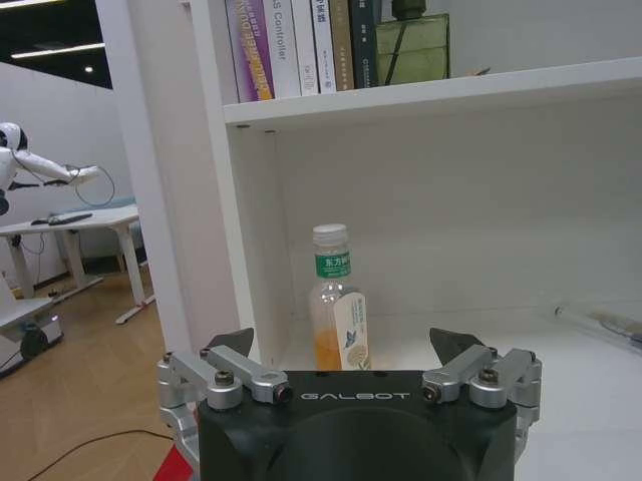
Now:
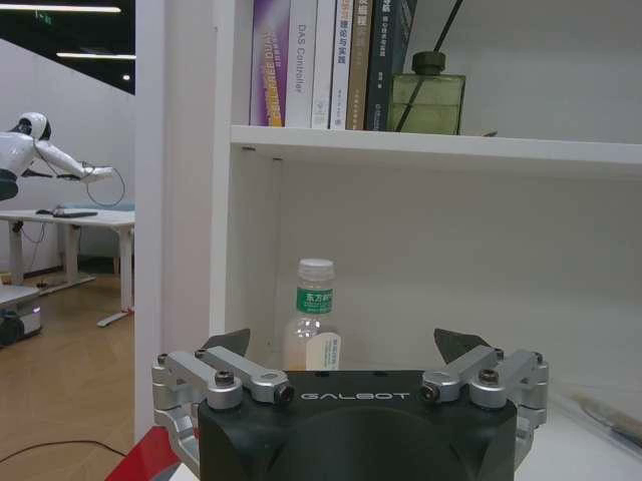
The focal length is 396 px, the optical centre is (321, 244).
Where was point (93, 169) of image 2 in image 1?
[79, 171]
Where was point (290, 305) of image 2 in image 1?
[310, 272]
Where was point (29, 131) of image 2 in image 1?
[5, 143]
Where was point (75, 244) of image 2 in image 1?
[76, 248]
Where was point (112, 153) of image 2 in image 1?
[93, 151]
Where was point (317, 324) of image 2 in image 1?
[340, 286]
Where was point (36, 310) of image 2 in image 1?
[54, 318]
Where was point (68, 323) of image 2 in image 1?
[87, 325]
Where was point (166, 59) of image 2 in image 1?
[137, 46]
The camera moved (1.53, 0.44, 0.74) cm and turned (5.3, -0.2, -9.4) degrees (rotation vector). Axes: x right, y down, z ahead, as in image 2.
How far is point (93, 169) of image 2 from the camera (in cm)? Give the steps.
In image 1: (79, 171)
Lens distortion: small
Corrected for the turn = (79, 171) rotated by (-5.3, 0.2, 9.4) degrees = (97, 171)
Disparity in x = 97 - 93 = 4 px, too small to triangulate
Depth by eye ≈ 254.1 cm
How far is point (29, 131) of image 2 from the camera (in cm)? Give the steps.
In image 1: (5, 143)
Lens distortion: small
Corrected for the turn = (5, 143) rotated by (-5.3, 0.2, 9.4) degrees = (32, 133)
Disparity in x = 32 - 29 = 3 px, too small to triangulate
Depth by eye ≈ 245.3 cm
